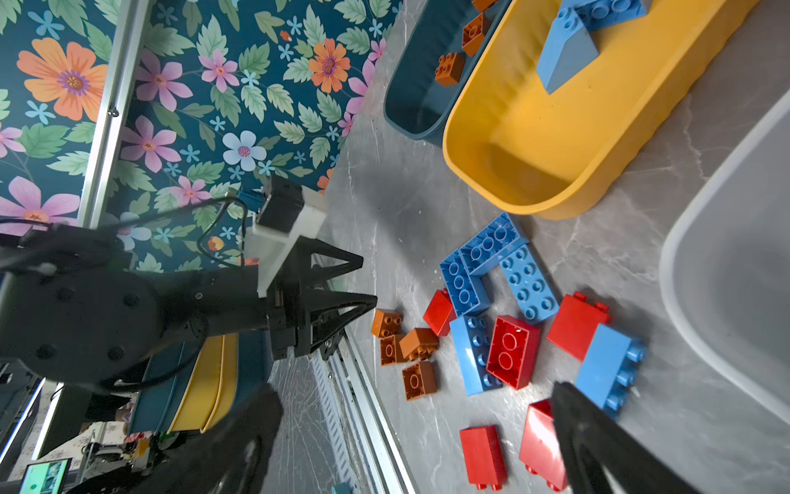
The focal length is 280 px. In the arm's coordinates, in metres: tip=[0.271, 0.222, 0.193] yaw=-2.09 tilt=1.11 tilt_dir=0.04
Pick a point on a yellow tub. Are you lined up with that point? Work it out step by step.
Yellow tub: at (539, 150)
Where the gripper would land, going straight down: (586, 383)
Gap right in the picture ~ 0.004 m
Gap up in the picture ~ 0.198 m
Picture right, in the arm's axes = (cos(yaw), sin(yaw)) = (cos(-2.09), sin(-2.09)) = (-0.496, -0.868)
Picture up, in the arm's axes = (-sin(yaw), cos(yaw)) = (0.868, -0.496)
Move = gap right * picture right + gap up * picture up = 0.004 * (-0.496, -0.868) + 0.198 * (0.868, -0.496) = (0.170, -0.102) m
Goal = tip + move = (0.271, 0.222) + (0.170, -0.102) = (0.441, 0.120) m
Length of the move = sqrt(0.170**2 + (-0.102)**2) = 0.198 m
Lined up (within 0.02 m)? 0.198 >= 0.02, so no
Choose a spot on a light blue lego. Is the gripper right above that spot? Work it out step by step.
Light blue lego: at (467, 328)
Where the gripper would land, going straight down: (586, 383)
Gap right in the picture ~ -0.082 m
Gap up in the picture ~ 0.042 m
Picture right, in the arm's axes = (cos(yaw), sin(yaw)) = (cos(-2.09), sin(-2.09)) = (-0.496, -0.868)
Picture up, in the arm's axes = (-sin(yaw), cos(yaw)) = (0.868, -0.496)
Move = gap right * picture right + gap up * picture up = -0.082 * (-0.496, -0.868) + 0.042 * (0.868, -0.496) = (0.077, 0.050) m
Goal = tip + move = (0.271, 0.222) + (0.077, 0.050) = (0.348, 0.272) m
Length of the move = sqrt(0.077**2 + 0.050**2) = 0.092 m
Lined up (within 0.02 m)? 0.092 >= 0.02, so no
